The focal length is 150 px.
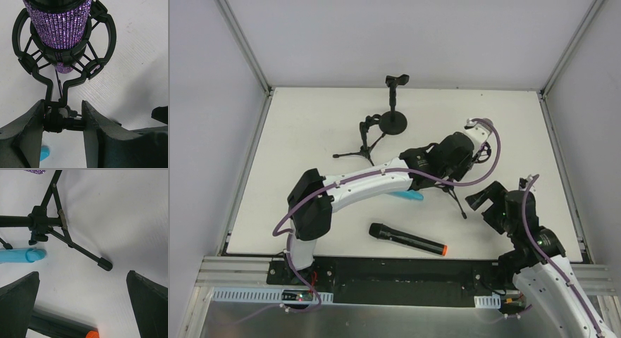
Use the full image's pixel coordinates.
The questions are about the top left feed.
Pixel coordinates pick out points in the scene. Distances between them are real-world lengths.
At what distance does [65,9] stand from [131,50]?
0.276 metres

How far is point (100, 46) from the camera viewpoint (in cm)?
32.7

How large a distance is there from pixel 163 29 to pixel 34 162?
0.359 metres

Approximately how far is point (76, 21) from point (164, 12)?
0.327 metres

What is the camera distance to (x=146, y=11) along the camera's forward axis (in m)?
0.339

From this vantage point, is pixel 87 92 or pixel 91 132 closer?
pixel 91 132

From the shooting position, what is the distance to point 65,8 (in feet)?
0.255

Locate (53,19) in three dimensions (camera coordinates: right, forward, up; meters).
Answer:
(-0.017, 0.083, 0.036)

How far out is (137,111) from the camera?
0.318 m

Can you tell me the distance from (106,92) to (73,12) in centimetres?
24.9

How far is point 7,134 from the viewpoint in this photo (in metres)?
0.063

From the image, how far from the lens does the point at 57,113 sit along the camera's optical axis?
117mm

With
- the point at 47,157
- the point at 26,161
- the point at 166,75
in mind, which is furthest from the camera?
the point at 166,75

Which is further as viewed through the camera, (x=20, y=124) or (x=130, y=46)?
(x=130, y=46)

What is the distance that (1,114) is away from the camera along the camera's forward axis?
300mm

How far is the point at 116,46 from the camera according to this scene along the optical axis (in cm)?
32.8

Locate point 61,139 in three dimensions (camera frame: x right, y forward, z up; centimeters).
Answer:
(-4.8, 30.3, -11.4)
